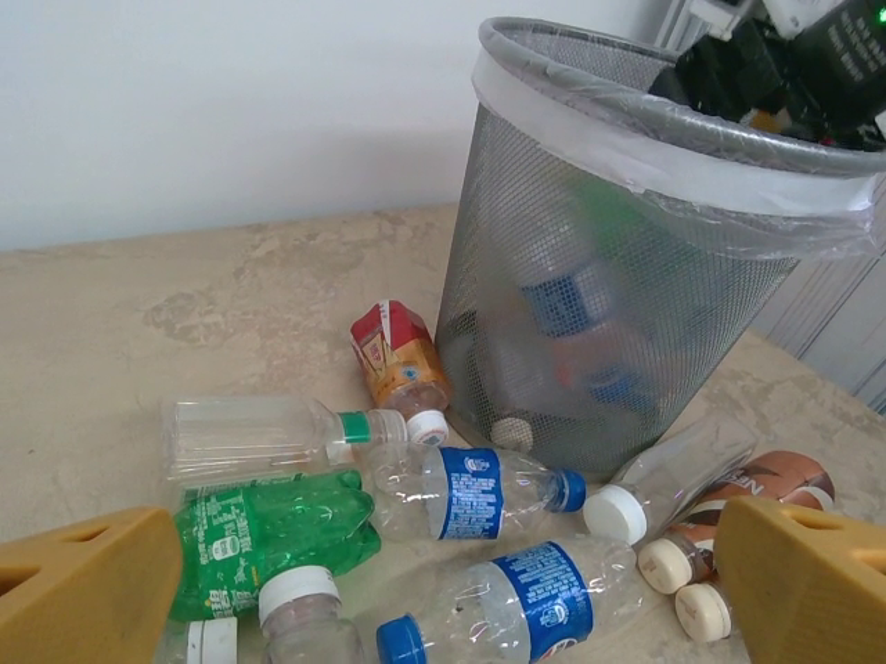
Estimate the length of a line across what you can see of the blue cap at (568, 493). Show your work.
True size ≈ 2.7 cm
Edges: (565, 510), (572, 472)
Size in the image = √((572 − 565)² + (510 − 472)²) = 39 px
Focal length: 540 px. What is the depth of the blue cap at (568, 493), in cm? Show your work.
Distance = focal length × true size / size in the image = 540 × 2.7 / 39 = 37.4 cm
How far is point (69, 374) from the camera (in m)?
0.409
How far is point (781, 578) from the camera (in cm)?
7.4
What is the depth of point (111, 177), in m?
0.545
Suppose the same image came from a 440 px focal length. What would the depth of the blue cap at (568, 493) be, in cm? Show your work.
Distance = focal length × true size / size in the image = 440 × 2.7 / 39 = 30.5 cm
